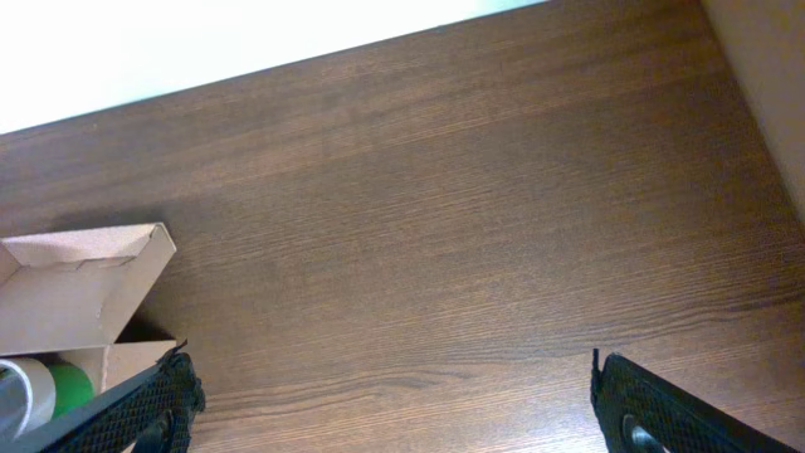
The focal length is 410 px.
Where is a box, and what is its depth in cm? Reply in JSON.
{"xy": [79, 276], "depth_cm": 45.8}
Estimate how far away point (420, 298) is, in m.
0.45
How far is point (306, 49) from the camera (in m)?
0.52
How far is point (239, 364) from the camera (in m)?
0.45
